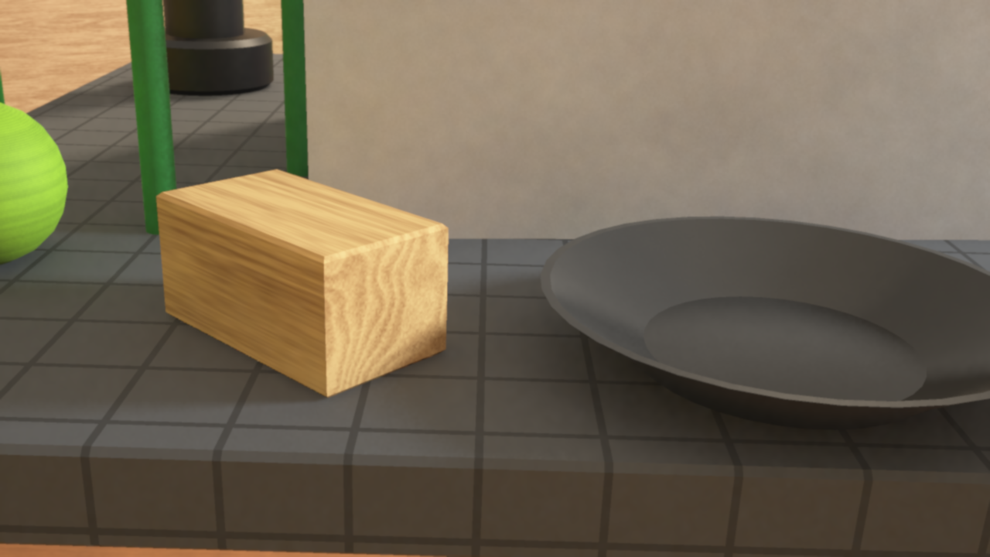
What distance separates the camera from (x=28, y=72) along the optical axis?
264.2 cm

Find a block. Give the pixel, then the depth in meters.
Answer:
[305, 277], 0.283 meters

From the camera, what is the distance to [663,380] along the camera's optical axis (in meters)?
0.292

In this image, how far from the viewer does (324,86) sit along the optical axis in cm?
40.1

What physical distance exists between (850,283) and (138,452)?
0.787ft

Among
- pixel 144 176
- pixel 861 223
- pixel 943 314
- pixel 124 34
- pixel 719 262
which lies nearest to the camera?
pixel 943 314

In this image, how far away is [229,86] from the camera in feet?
2.242

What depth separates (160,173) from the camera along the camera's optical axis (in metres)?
0.411

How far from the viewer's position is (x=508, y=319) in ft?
1.147

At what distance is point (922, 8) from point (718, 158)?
98 mm

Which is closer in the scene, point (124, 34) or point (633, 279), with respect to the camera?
point (633, 279)

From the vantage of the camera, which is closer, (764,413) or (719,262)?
(764,413)

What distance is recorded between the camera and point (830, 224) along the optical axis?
441 millimetres

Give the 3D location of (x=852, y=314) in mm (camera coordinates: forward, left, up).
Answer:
(354, -121, -12)

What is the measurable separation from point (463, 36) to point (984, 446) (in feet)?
0.759

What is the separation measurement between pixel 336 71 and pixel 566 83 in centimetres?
8.9

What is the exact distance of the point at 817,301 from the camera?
0.362m

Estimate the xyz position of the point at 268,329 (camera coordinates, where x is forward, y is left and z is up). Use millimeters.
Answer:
(302, 65, -15)
